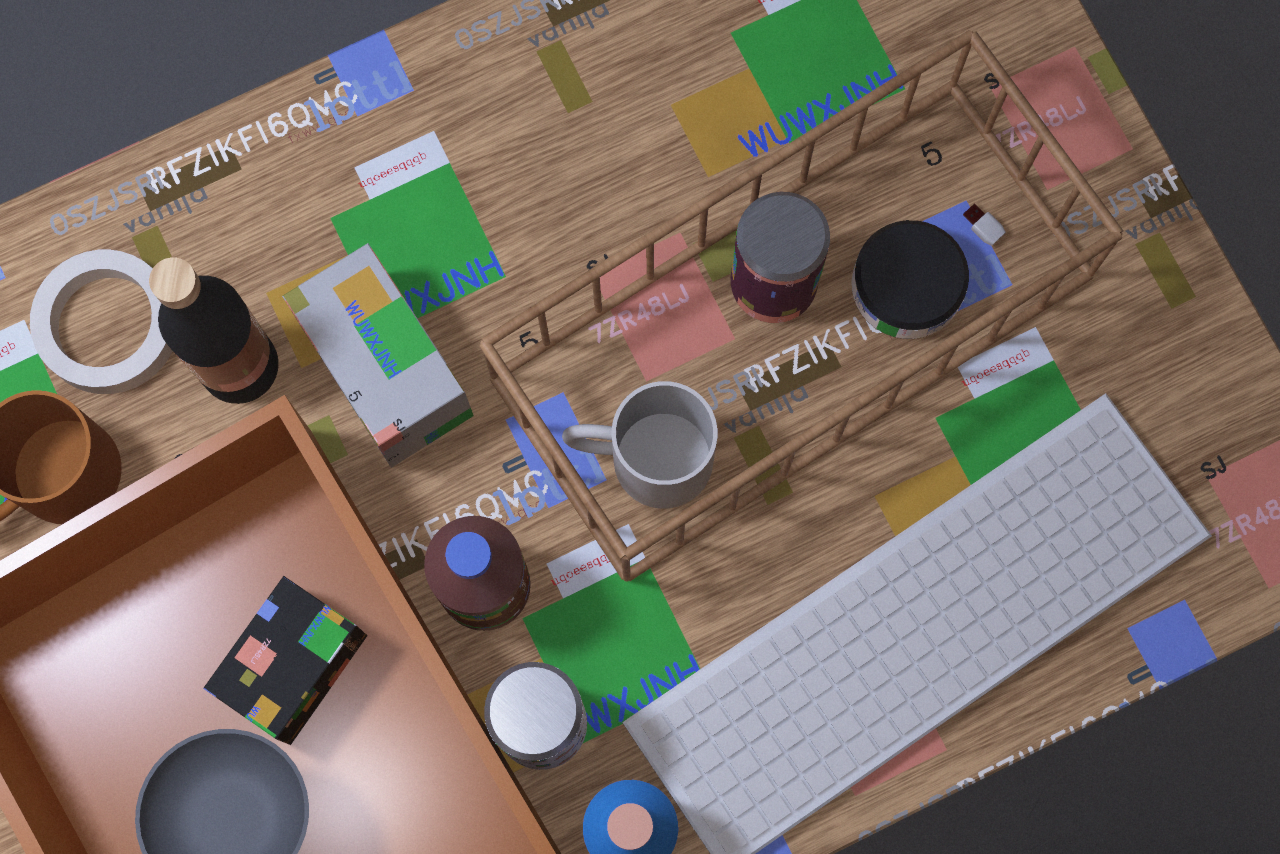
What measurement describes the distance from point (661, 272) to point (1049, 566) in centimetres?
36.1

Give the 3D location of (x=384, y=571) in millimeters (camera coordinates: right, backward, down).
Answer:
(-174, -1457, 98)

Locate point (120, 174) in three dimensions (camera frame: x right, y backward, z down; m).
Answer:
(-0.399, -1.643, -0.194)

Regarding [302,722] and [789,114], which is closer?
[302,722]

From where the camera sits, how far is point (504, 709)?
143.4 centimetres

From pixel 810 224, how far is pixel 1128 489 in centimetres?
31.1

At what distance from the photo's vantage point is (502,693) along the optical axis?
1437 millimetres

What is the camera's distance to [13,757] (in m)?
1.486

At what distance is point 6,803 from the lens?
142.5 centimetres

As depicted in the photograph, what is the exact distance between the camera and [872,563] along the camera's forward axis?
156.3 centimetres

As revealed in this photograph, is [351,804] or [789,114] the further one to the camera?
[789,114]

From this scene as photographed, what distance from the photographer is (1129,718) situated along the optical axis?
2.210 m

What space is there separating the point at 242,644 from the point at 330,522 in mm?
126

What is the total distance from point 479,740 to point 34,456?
42.3cm

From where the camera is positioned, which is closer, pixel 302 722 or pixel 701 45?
pixel 302 722

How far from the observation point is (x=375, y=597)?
1571 mm

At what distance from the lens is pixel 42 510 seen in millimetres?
1527
